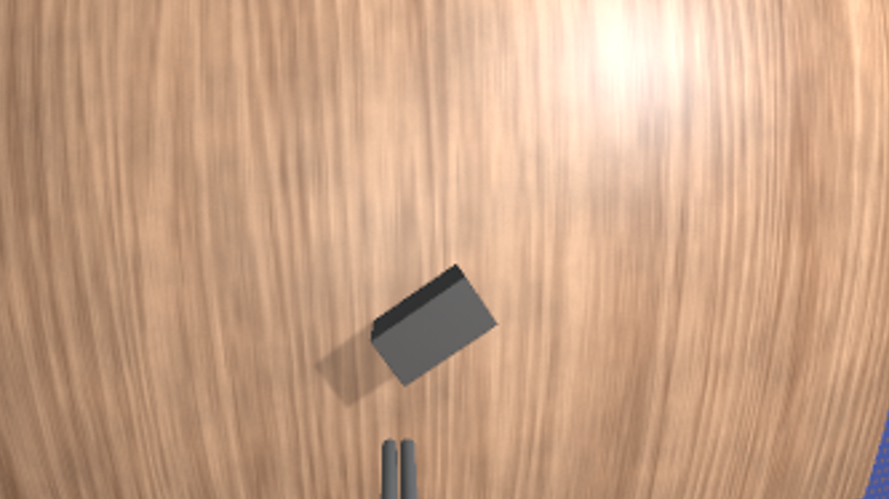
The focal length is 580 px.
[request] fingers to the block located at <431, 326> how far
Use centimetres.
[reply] roughly 18.7cm
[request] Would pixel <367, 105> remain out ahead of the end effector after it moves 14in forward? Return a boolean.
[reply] false
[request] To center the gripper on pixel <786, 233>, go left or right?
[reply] Right, judging by the image.
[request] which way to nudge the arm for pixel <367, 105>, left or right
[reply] left
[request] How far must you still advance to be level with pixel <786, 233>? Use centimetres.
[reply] Roughly 23.8cm ahead of the tips.
